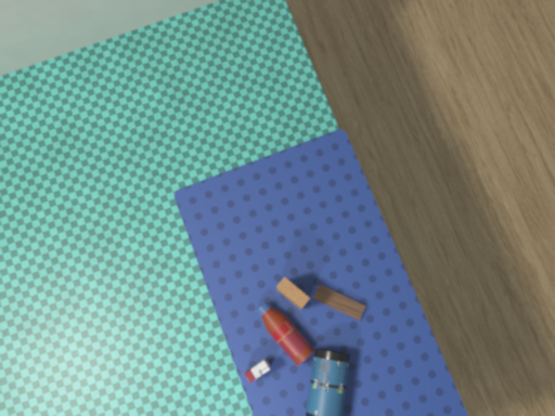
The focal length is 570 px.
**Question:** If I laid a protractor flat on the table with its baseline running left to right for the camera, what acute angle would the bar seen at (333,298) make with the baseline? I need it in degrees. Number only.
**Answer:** 26

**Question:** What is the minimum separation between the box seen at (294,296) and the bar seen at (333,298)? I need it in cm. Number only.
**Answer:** 1

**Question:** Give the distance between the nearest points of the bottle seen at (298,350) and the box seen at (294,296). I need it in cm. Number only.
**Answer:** 3

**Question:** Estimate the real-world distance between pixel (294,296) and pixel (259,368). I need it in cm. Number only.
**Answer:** 15

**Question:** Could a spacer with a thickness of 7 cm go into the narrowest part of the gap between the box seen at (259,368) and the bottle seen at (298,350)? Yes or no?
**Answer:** No.

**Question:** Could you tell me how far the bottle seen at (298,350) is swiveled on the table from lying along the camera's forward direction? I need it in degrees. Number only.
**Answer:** 39

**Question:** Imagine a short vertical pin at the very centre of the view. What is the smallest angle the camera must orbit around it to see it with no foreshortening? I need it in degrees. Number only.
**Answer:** 79

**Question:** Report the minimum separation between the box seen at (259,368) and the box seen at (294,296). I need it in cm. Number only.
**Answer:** 12

